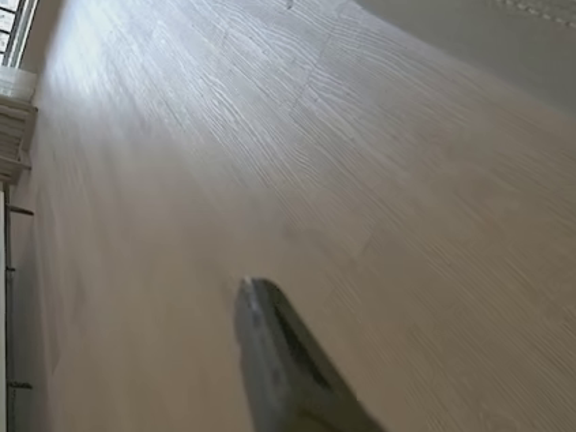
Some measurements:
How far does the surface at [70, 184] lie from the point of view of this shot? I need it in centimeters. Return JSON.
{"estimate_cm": 225.4}
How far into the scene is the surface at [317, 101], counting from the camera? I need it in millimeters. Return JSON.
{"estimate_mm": 1012}
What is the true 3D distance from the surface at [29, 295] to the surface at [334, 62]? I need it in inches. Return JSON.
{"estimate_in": 72.2}
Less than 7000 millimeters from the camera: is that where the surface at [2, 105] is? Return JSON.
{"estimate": true}
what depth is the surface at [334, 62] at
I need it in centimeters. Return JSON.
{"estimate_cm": 99.7}
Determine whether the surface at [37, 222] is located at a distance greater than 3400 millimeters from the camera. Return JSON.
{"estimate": false}
